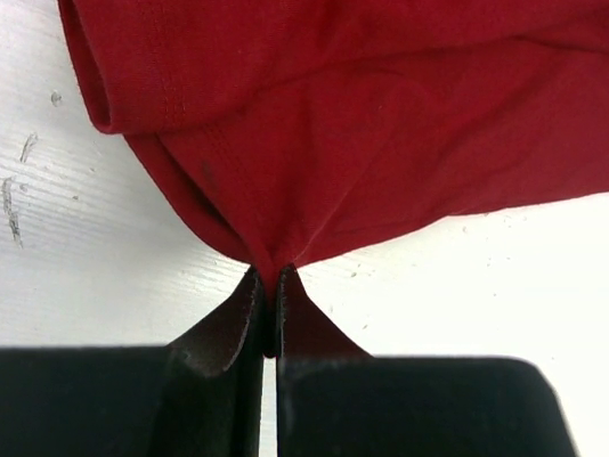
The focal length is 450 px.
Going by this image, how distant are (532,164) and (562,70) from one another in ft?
0.171

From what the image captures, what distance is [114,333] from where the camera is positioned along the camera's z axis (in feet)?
0.657

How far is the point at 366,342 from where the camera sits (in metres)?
0.245

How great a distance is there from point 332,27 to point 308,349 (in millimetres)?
155

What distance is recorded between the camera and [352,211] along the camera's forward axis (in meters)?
0.216

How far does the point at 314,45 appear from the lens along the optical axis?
0.192m

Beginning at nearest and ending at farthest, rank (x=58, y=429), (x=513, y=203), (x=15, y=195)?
(x=58, y=429) → (x=15, y=195) → (x=513, y=203)

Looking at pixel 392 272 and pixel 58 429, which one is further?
pixel 392 272

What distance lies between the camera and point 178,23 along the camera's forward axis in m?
0.165

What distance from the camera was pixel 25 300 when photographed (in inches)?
7.27

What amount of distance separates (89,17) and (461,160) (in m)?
0.178

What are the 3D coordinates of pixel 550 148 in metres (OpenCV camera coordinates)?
(0.135, -0.044, 0.244)

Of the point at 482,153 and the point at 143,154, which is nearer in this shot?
the point at 143,154

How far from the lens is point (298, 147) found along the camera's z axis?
0.200 metres

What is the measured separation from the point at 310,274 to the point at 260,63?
102 mm

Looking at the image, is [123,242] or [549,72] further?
[549,72]

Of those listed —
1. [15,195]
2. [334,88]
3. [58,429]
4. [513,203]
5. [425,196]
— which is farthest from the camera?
[513,203]

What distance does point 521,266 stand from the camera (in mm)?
266

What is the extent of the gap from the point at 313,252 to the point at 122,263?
0.087 metres

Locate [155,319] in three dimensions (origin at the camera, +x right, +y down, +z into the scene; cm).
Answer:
(-6.9, 4.2, 20.5)

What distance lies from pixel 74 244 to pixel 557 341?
11.43 inches

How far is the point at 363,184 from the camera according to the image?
21.3cm

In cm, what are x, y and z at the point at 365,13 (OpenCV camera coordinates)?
(2.7, -9.4, 19.2)
